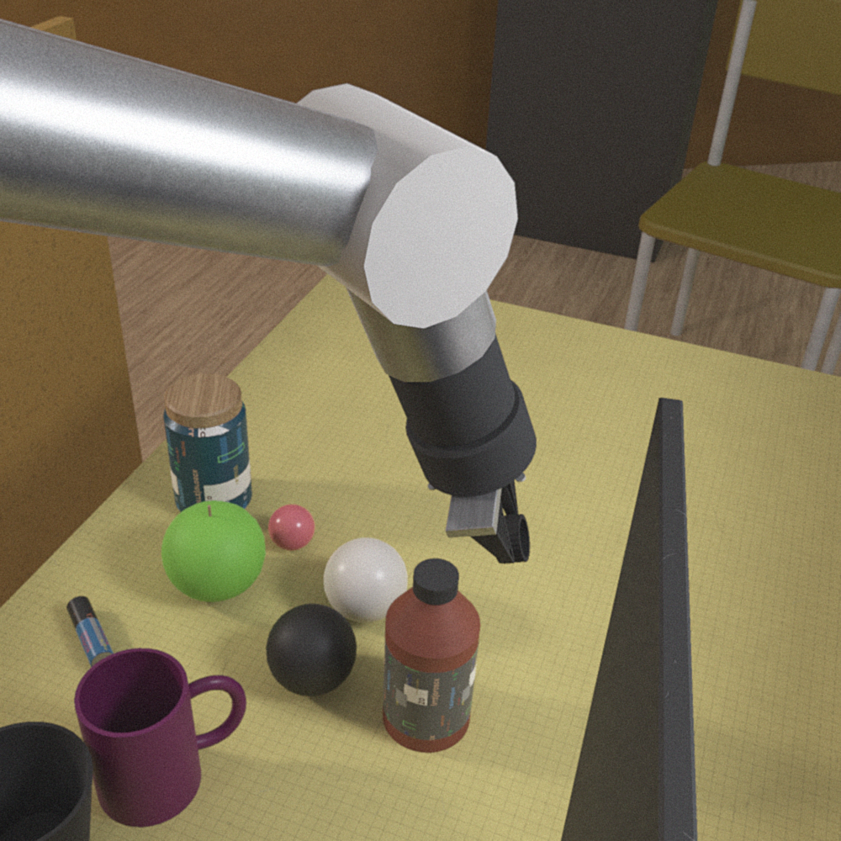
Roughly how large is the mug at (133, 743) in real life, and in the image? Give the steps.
Real size ≈ 10.7 cm
Edges: (98, 801), (182, 666)
Size in the image = √((182 − 98)² + (801 − 666)²) = 159 px
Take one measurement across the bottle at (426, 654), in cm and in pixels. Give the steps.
Real size ≈ 6.2 cm
Edges: (384, 653), (476, 657)
Size in the image = √((476 − 384)² + (657 − 653)²) = 92 px
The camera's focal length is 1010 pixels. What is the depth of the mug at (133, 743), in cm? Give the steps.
Distance from the camera = focal length × real size / size in the image = 1010 × 10.7 / 159 = 68.0 cm
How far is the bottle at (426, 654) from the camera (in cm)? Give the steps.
Distance from the camera = focal length × real size / size in the image = 1010 × 6.2 / 92 = 68.1 cm
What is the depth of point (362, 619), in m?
0.785
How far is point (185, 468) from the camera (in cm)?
85.9
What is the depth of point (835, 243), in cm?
202.4
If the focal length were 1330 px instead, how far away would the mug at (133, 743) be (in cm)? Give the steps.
Distance from the camera = focal length × real size / size in the image = 1330 × 10.7 / 159 = 89.5 cm
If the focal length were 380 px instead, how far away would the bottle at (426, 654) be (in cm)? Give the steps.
Distance from the camera = focal length × real size / size in the image = 380 × 6.2 / 92 = 25.6 cm
